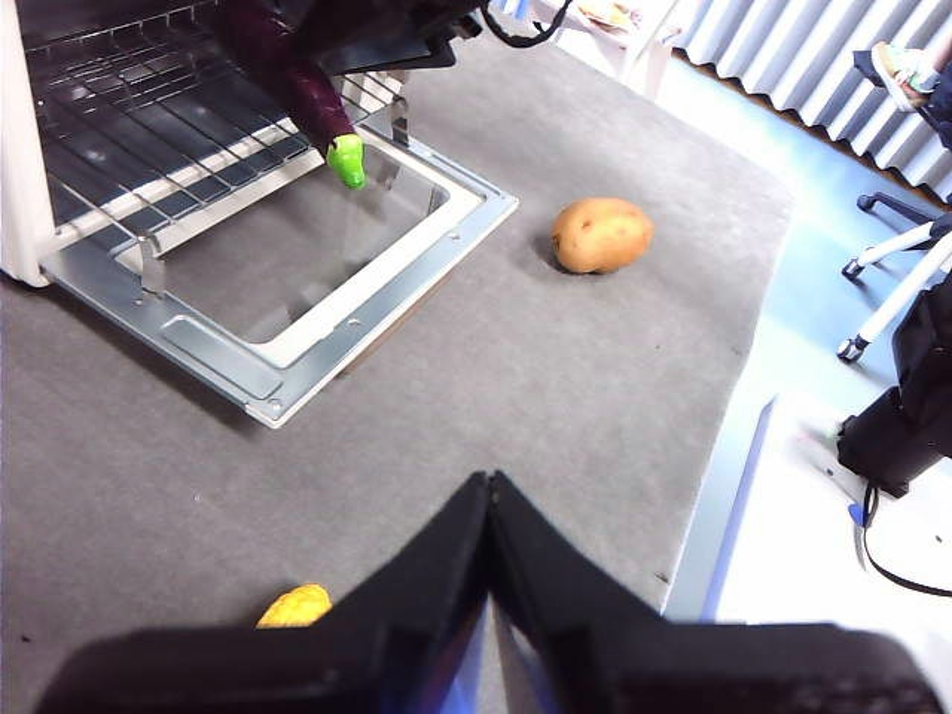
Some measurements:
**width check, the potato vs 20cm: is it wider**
No.

